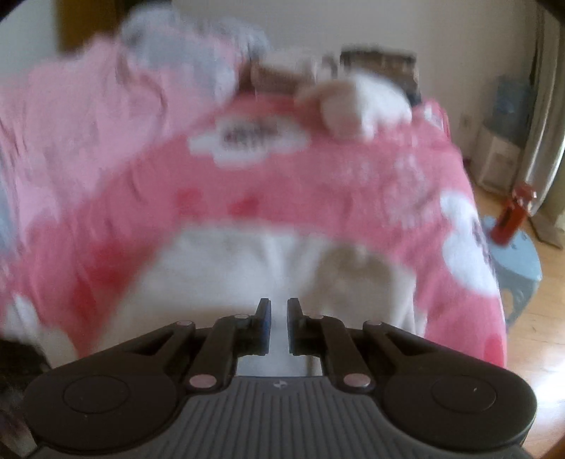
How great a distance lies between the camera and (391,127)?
1.592ft

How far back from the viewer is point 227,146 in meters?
0.48

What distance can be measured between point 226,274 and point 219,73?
65.8 cm

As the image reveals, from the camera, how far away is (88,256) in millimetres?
292

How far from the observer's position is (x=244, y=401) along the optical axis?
2.01 inches

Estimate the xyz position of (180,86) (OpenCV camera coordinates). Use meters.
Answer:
(-0.247, -0.393, 0.536)

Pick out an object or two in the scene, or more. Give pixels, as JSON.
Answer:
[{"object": "blue stool", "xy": [519, 254]}]

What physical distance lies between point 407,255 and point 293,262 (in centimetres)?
13.7

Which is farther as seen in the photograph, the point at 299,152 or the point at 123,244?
the point at 299,152

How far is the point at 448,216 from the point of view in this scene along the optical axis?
1.007ft

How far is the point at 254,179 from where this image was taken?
15.46 inches

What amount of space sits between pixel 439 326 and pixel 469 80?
5.336ft

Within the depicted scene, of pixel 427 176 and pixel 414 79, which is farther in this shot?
pixel 414 79

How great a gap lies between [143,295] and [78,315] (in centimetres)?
13.4

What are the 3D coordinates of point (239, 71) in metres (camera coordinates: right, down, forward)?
(-0.127, -0.534, 0.684)

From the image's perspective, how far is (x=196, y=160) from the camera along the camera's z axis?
449 mm

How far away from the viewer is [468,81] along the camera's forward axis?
40.49 inches
